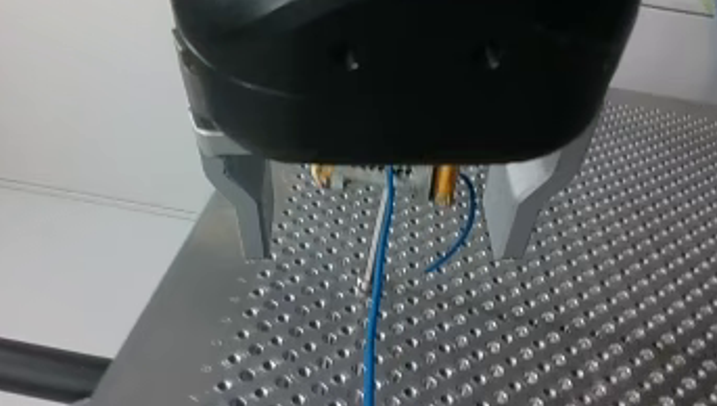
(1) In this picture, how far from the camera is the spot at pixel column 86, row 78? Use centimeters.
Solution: 143.9
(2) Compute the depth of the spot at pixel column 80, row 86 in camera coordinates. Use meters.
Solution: 1.452
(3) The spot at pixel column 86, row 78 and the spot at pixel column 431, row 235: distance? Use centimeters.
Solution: 120.5
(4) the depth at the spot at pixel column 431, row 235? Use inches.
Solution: 19.5
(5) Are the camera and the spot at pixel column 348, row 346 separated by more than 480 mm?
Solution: Nope.
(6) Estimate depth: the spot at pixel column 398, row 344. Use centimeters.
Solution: 38.5
